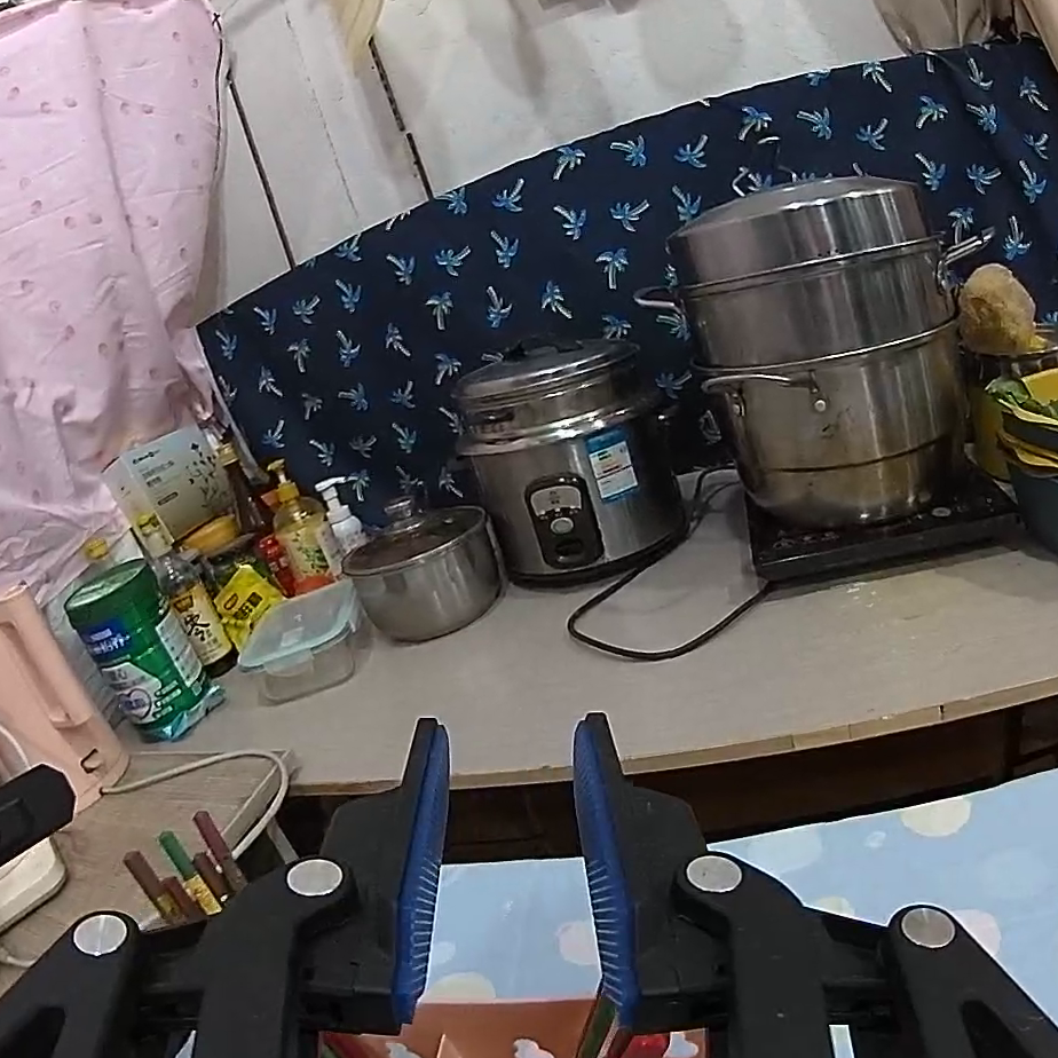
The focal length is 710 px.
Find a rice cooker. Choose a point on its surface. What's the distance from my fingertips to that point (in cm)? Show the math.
Where the fingertips would meet: at (515, 762), depth: about 12.9 cm
Rice cooker: at (565, 445), depth: about 76.0 cm
Forward = object depth - fingertip depth = 76.0 - 12.9 = 63.1 cm
Right of the fingertips: about 5.9 cm
Down from the fingertips: about -16.7 cm
Total distance = sqrt(forward^2 + right^2 + down^2) = sqrt(63.1^2 + 5.9^2 + (-16.7)^2) = 65.5 cm
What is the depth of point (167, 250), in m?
1.00
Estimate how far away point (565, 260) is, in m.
0.93
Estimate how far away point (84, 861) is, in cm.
54.0
